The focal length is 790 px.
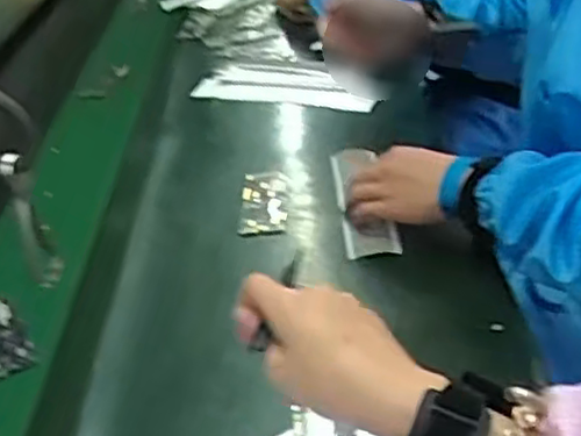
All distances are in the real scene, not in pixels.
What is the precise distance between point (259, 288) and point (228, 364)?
171 millimetres

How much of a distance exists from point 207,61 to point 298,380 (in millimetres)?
891

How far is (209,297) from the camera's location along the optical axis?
2.224 feet

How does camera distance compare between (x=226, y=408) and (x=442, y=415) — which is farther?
(x=226, y=408)

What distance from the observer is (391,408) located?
40.7cm

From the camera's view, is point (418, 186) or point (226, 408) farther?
point (418, 186)

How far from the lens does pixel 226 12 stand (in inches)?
53.86

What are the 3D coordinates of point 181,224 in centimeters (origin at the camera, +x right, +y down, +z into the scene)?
(-10.7, 0.7, 77.6)

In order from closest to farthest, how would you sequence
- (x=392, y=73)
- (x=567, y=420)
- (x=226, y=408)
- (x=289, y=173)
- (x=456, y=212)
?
(x=567, y=420) < (x=226, y=408) < (x=456, y=212) < (x=289, y=173) < (x=392, y=73)

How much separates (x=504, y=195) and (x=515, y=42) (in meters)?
0.345

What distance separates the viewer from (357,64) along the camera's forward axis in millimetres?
1010

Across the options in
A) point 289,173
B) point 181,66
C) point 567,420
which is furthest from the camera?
point 181,66

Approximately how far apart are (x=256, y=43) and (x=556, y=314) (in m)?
0.672

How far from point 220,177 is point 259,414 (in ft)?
1.318

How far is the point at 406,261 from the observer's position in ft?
2.352

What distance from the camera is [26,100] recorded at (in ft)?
8.921

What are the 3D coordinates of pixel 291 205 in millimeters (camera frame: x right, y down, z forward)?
(0, -14, 831)

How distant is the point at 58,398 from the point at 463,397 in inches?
13.47

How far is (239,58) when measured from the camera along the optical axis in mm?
1186

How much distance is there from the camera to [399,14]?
87.4 centimetres

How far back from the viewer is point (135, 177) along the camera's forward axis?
2.921ft

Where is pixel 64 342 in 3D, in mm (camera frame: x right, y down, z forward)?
(-193, 106, 672)

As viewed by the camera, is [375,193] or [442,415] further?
[375,193]
